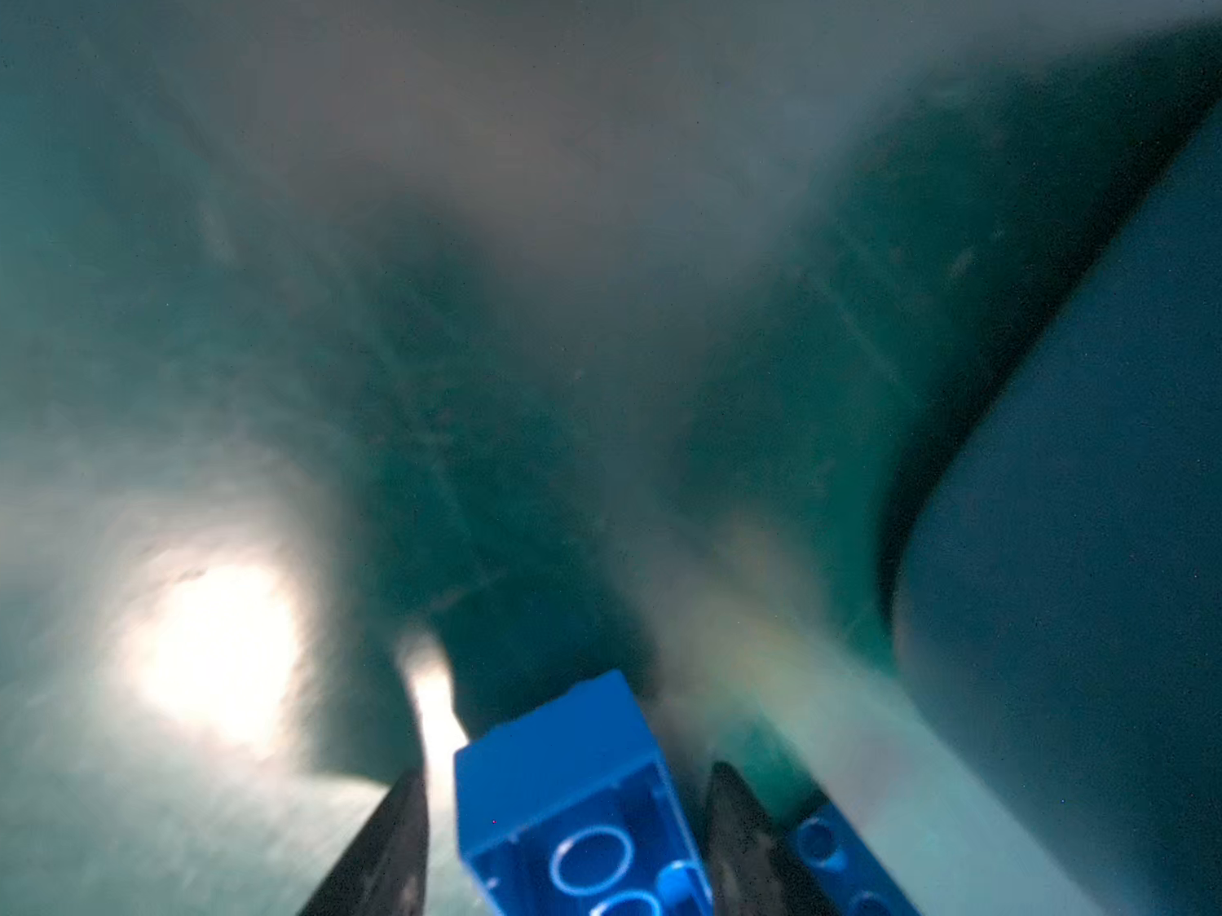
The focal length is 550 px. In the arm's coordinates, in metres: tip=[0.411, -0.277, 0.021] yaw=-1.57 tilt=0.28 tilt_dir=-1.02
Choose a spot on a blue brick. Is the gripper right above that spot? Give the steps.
Blue brick: pixel (577, 839)
Where the gripper would land: (562, 777)
Error right in the picture ≈ -0.001 m
Error up in the picture ≈ 0.005 m, after correcting for the viewing angle (in raw pixels, the point is below the landing spot)
Picture right, in the arm's axes = (cos(yaw), sin(yaw)) = (cos(-1.57), sin(-1.57)) = (0.001, -1.000)
Picture up, in the arm's axes = (-sin(yaw), cos(yaw)) = (1.000, 0.001)
Move = error right · picture right + error up · picture up = -0.001 · (0.001, -1.000) + 0.005 · (1.000, 0.001) = (0.005, 0.001) m
New position = tip + move = (0.411, -0.277) + (0.005, 0.001) = (0.416, -0.276) m
Distance to move = √(0.005² + 0.001²) = 0.005 m
Lined up (within 0.02 m)? 0.005 < 0.02, so yes
